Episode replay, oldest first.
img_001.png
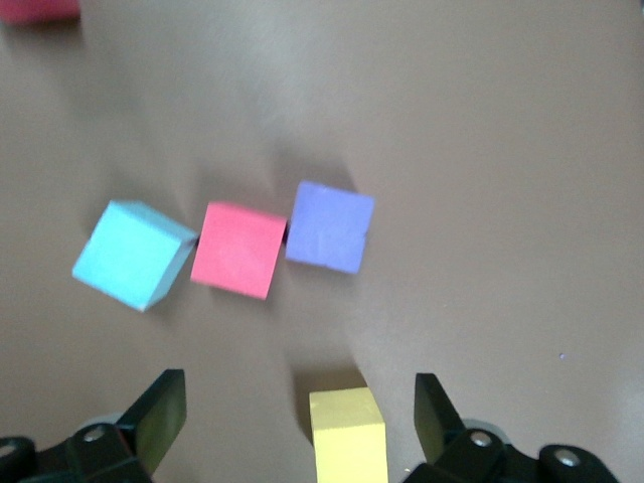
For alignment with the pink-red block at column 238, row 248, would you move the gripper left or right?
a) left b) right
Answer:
a
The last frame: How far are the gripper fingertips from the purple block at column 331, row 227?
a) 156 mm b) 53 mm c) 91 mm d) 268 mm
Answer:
a
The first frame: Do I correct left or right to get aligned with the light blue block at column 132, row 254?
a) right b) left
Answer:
b
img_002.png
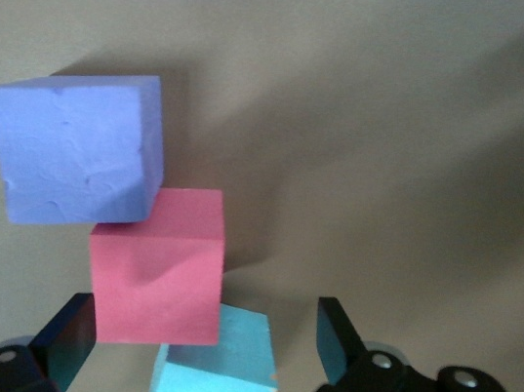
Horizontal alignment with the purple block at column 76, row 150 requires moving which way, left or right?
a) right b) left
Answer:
b
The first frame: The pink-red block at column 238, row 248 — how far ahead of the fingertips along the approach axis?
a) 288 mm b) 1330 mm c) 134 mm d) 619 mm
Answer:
c
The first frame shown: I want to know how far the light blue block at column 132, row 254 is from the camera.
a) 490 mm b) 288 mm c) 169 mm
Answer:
b
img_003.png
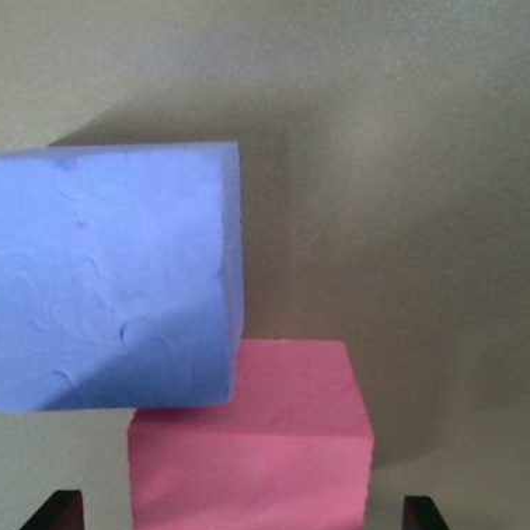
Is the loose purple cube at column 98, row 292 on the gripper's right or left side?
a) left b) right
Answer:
a
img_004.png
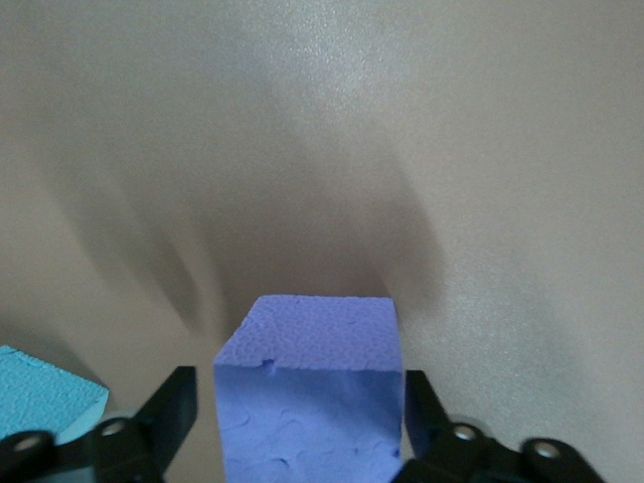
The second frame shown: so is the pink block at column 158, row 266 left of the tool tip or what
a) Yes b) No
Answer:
a
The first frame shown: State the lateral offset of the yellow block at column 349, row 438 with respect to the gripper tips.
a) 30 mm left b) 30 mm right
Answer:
b
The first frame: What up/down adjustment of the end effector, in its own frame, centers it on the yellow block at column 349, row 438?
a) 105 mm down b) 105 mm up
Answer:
a
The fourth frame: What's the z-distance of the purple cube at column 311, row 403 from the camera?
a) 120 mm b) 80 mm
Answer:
a
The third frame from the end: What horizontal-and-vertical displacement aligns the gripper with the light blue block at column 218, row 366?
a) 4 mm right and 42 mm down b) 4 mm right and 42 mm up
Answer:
a
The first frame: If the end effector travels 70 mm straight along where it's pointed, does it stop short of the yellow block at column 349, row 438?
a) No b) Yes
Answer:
b
